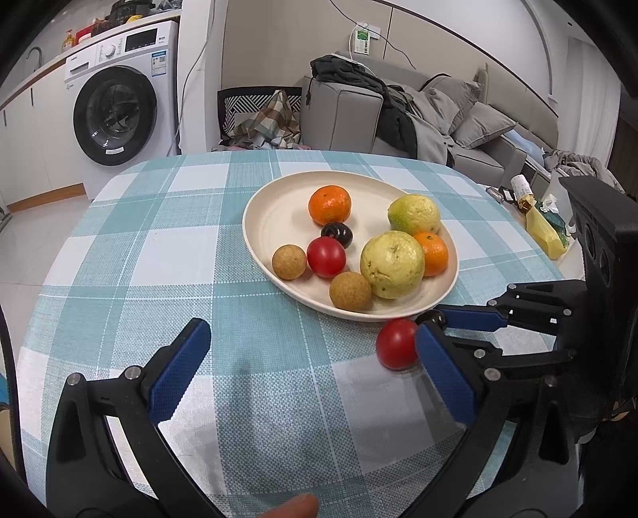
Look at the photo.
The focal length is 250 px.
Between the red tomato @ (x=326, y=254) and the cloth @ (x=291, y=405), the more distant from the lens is the red tomato.
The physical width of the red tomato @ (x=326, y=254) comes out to 2.7 cm.
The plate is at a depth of 23.2 cm.
